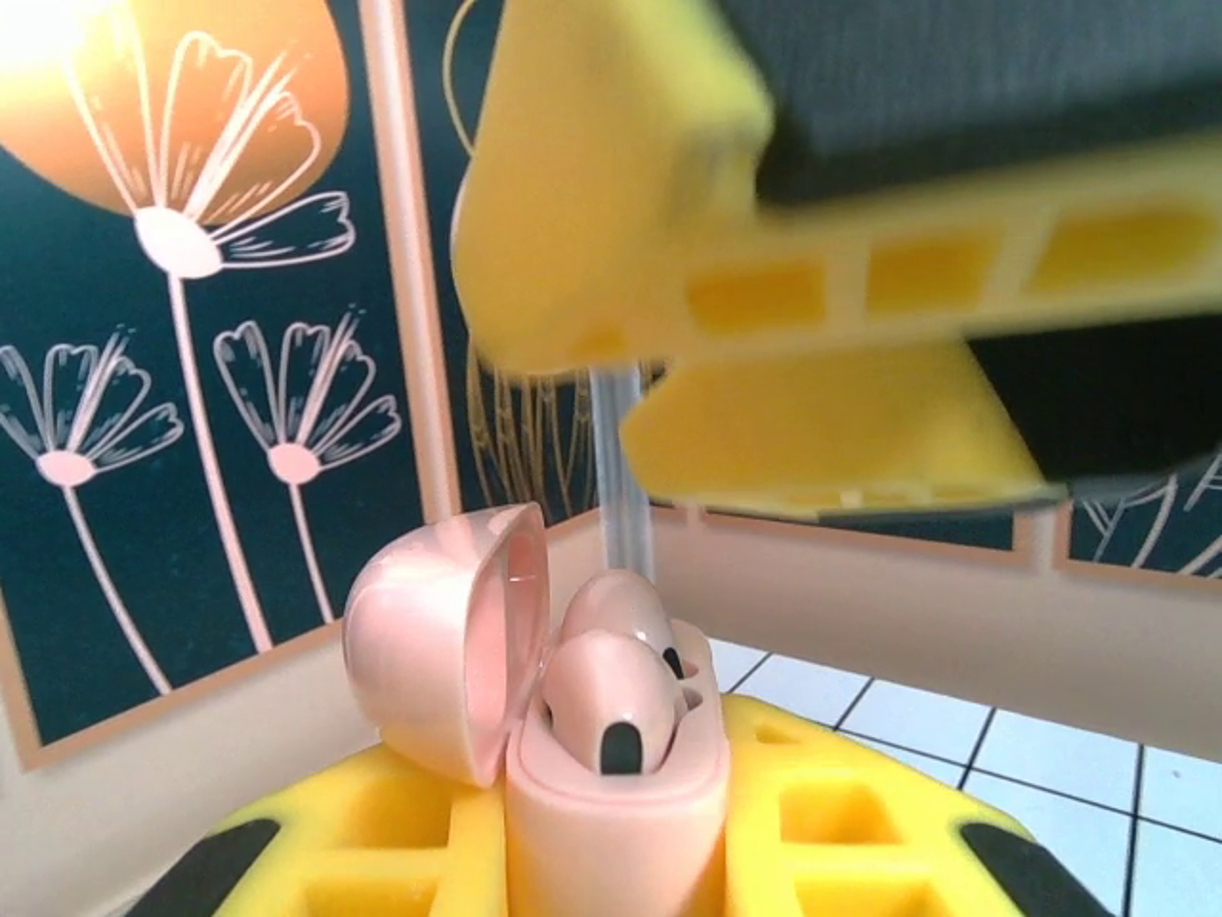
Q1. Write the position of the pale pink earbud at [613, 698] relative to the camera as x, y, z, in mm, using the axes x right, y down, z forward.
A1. [1, 20, 63]

